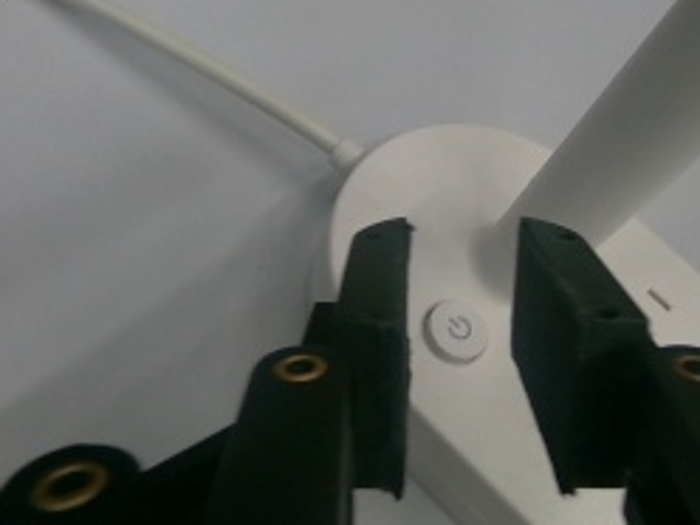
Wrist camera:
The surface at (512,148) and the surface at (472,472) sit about 9.7 centimeters from each other.
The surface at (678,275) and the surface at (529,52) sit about 12.6 centimeters from each other.
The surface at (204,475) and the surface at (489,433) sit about 8.7 centimeters from each other.
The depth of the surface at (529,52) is 25.6 centimeters.
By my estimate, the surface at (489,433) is 13.9 centimeters from the camera.
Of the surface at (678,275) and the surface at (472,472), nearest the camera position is the surface at (472,472).
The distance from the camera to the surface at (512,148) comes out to 18.4 centimeters.
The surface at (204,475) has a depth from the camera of 6.8 centimeters.
